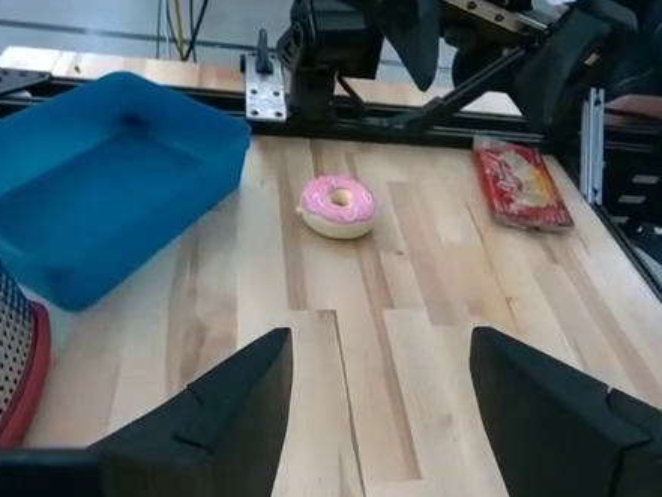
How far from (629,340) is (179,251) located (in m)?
0.45

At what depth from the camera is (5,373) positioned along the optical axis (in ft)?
1.00

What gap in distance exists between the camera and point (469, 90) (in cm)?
61.6

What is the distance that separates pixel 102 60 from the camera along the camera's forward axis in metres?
0.67

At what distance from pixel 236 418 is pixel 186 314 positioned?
0.37 metres

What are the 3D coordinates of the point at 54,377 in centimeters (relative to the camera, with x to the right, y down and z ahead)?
(-20.3, 9.5, 35.7)

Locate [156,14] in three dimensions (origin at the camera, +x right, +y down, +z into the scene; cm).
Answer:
(-96.8, -130.3, 274.0)

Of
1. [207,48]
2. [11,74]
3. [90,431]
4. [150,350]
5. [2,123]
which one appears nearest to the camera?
[90,431]

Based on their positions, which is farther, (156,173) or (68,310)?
(156,173)

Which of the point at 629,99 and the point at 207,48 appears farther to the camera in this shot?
the point at 207,48

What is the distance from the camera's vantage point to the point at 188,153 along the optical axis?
1.861 ft

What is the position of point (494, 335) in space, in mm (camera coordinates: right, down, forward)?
(33, 18, 98)

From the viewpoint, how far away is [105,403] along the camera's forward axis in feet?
1.15

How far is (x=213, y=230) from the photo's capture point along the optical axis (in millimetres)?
490

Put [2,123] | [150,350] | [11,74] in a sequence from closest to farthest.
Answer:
[150,350] → [2,123] → [11,74]

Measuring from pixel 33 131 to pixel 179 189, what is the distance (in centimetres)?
17.9

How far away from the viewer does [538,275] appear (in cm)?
51.5

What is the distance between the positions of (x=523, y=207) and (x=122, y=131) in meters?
0.48

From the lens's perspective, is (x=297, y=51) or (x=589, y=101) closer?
(x=297, y=51)

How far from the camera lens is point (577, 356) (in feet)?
1.46

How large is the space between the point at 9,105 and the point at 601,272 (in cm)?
69.1

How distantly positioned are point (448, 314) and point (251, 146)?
31.4 centimetres

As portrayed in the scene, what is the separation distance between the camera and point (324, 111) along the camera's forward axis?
621mm
